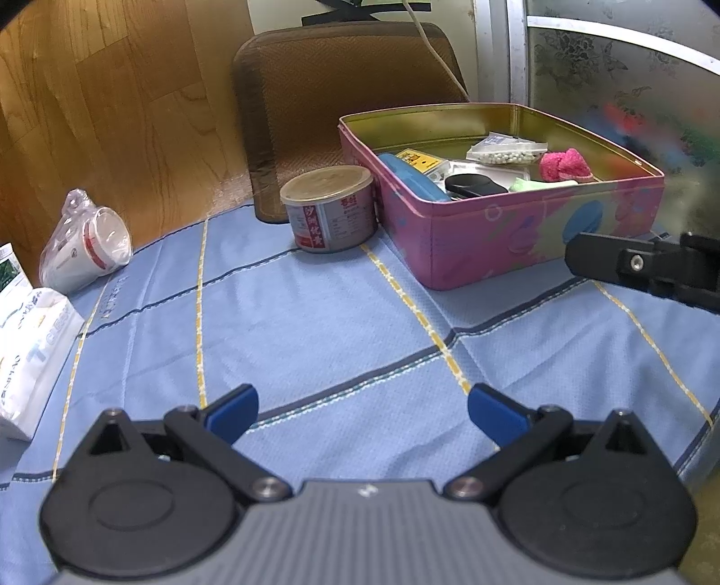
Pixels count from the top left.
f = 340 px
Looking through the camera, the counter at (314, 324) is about 23.9 cm away.
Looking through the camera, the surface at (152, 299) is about 29.5 cm away.
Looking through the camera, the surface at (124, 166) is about 37.7 cm away.
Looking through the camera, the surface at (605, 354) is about 18.3 cm away.
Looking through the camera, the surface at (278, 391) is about 20.0 cm away.
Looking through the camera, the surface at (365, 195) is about 28.5 cm away.
